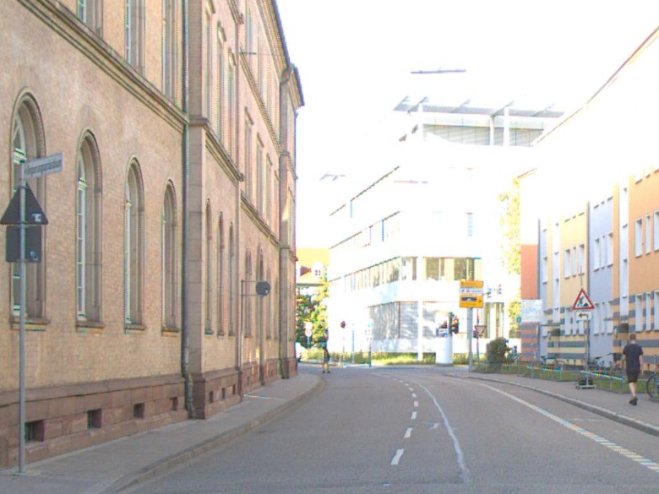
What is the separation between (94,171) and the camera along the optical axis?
2220cm

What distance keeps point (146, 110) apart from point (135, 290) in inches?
123

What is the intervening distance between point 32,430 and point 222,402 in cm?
1384

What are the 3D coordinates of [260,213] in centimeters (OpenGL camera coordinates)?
(-254, 118, -5187)

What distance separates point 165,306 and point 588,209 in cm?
3885

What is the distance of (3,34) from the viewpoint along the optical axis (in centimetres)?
1747

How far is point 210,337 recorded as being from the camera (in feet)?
102

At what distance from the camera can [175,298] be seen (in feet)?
92.7

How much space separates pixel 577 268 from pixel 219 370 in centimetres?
3580

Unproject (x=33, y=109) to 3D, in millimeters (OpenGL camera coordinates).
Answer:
(-3887, 1718, -18940)

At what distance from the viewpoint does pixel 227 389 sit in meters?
34.3

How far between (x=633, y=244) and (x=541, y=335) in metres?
21.7

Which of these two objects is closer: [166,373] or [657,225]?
[166,373]

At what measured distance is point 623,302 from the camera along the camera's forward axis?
55.1 m

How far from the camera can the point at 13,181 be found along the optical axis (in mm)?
17813

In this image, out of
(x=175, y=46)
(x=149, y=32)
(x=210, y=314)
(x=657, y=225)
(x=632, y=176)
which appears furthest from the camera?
(x=632, y=176)

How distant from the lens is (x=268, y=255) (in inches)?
2200

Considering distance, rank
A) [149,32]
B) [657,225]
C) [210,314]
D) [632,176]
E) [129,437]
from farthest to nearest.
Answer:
[632,176], [657,225], [210,314], [149,32], [129,437]

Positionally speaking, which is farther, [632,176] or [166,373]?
[632,176]

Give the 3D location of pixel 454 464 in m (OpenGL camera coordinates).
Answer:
(1.57, -2.64, -17.24)

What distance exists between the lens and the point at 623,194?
181ft

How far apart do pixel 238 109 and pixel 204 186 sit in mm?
9473

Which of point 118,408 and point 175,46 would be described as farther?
point 175,46
